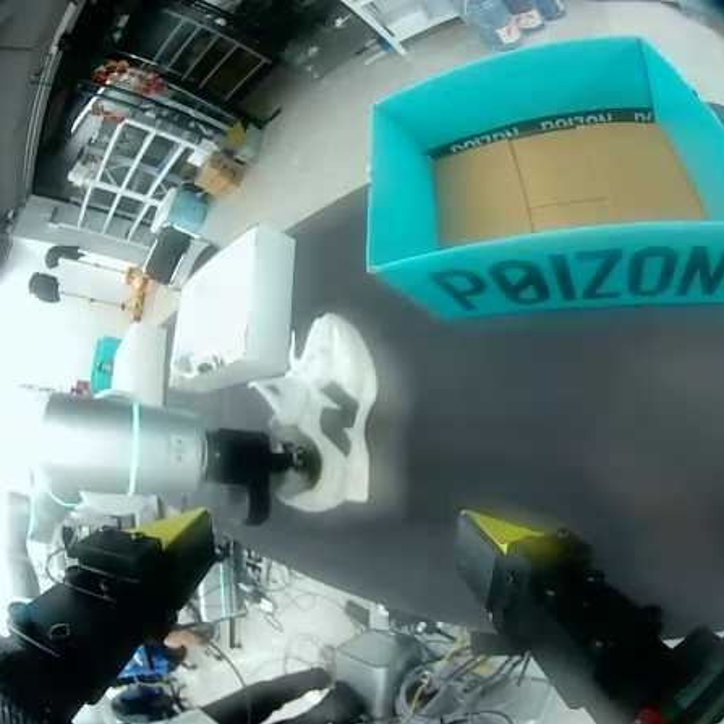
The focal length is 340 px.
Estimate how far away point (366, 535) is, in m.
0.467
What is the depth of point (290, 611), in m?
1.636
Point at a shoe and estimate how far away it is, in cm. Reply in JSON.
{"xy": [323, 400], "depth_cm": 45.0}
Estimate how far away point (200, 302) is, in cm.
78.0
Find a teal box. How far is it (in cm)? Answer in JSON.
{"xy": [509, 274], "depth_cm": 27.0}
